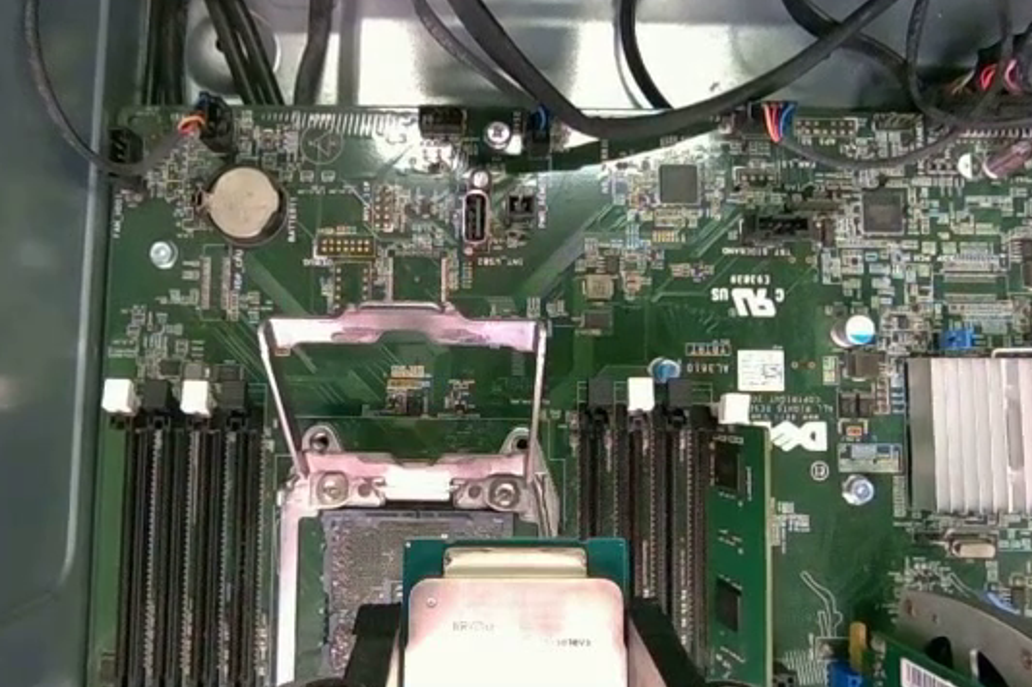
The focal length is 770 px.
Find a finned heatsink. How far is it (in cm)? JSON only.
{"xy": [998, 426], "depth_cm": 19.9}
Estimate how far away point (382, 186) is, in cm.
21.9
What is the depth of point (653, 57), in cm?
23.6
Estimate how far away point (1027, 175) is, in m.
0.22
